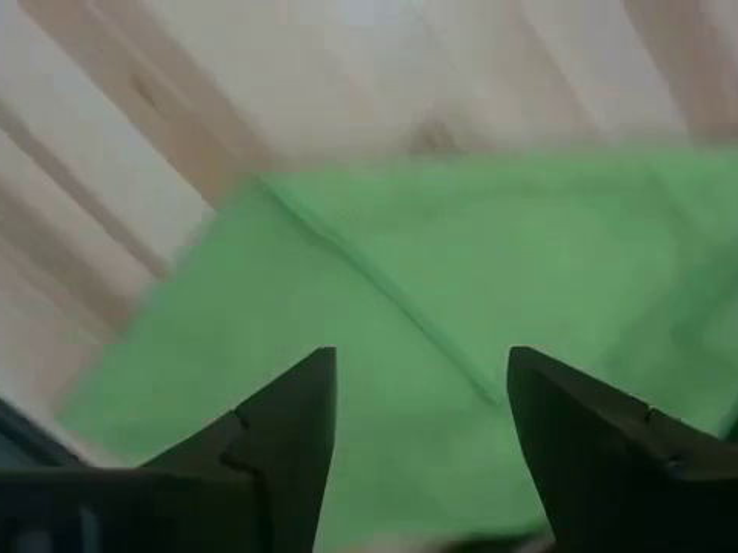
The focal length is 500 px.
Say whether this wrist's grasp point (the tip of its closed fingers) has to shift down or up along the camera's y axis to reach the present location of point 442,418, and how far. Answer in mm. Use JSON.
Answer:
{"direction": "down", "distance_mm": 60}

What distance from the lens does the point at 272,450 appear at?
2.47 inches

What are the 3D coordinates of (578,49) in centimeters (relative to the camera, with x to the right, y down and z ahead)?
(10.5, -11.3, 24.8)

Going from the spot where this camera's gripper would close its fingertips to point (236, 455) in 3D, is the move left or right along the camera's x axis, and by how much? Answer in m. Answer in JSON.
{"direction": "left", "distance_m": 0.028}

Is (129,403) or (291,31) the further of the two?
(129,403)

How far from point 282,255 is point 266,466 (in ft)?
0.64

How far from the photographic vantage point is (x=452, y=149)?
0.25 meters

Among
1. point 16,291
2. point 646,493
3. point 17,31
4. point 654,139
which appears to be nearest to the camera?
point 646,493

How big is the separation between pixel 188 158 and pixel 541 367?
0.636ft

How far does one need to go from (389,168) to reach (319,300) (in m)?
0.07

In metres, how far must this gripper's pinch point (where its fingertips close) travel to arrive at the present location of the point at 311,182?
0.15

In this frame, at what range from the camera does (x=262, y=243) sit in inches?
9.66

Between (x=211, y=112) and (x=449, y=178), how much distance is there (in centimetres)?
11.8

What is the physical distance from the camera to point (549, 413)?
85mm

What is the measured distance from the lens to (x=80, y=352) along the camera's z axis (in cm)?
24.4

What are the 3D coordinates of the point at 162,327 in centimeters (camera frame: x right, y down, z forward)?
(-10.2, 2.5, 24.7)

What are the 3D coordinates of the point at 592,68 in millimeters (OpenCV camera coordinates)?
(113, -106, 251)

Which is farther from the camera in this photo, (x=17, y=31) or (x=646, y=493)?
(x=17, y=31)

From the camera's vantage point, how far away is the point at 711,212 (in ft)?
0.89

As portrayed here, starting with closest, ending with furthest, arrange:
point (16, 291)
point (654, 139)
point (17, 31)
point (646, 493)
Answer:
point (646, 493), point (17, 31), point (16, 291), point (654, 139)

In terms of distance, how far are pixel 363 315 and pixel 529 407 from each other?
0.566 ft

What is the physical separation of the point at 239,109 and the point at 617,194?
0.663 ft

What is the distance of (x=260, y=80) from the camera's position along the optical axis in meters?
0.23

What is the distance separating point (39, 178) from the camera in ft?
0.73

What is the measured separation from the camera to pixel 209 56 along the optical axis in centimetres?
22.1

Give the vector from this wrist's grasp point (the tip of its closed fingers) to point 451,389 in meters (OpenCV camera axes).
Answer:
(0.034, 0.044, 0.168)

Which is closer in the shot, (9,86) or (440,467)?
(9,86)
